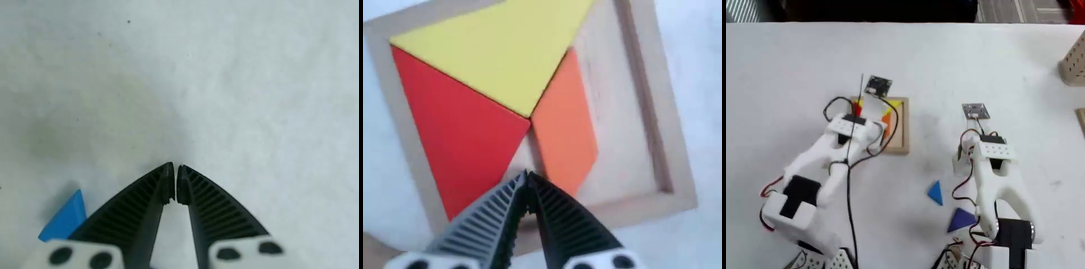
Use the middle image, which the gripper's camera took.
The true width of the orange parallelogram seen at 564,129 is 1.0 in.
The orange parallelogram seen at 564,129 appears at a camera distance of 4.5 in.
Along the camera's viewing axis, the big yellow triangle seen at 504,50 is 4.3 in out.
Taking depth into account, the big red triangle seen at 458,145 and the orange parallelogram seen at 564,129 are 1.9 in apart.
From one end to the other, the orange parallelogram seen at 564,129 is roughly 2.1 in.
